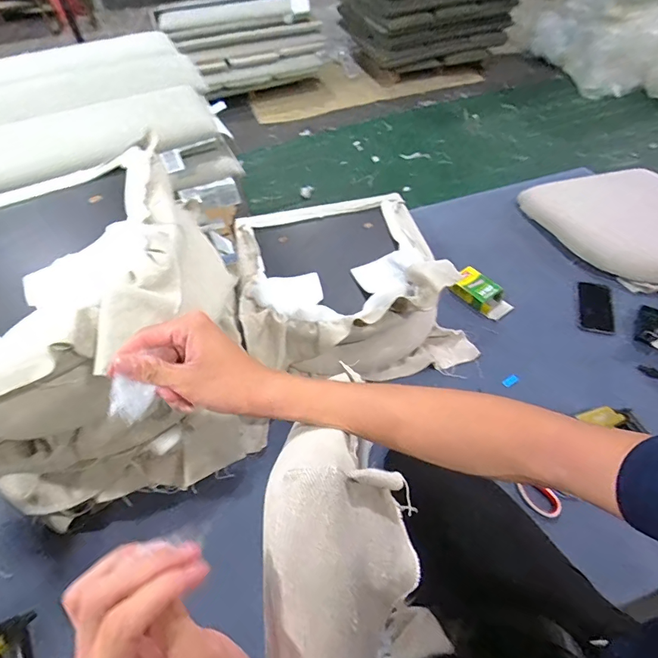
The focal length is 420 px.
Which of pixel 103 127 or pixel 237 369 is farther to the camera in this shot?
pixel 103 127

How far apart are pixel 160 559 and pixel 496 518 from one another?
0.496 metres

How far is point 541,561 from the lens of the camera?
0.541m

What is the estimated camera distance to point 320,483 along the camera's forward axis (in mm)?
248

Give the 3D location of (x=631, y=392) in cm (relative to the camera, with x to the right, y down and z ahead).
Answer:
(64.6, 13.6, 88.7)

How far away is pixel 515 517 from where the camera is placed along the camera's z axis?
575 mm

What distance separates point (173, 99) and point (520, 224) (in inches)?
47.42

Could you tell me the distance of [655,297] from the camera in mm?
967

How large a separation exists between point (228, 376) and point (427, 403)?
0.168 metres

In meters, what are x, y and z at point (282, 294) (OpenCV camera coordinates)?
(-0.098, -0.072, 0.877)

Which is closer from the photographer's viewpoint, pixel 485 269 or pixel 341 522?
pixel 341 522

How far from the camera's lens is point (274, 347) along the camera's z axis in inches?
33.81

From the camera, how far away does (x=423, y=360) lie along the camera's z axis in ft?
3.023

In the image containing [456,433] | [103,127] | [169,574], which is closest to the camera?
[169,574]

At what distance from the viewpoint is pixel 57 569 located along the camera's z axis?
2.407 ft

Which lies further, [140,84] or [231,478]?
[140,84]

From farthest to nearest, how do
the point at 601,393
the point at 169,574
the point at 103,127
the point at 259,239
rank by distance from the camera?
the point at 103,127
the point at 259,239
the point at 601,393
the point at 169,574

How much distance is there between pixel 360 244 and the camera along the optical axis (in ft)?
3.380

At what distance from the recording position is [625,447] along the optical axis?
301 mm

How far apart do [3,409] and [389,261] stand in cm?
73.5

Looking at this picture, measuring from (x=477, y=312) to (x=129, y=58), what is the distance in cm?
165.1

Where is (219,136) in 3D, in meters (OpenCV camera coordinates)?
(-0.405, -0.714, 1.537)

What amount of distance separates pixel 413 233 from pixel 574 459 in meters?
0.778
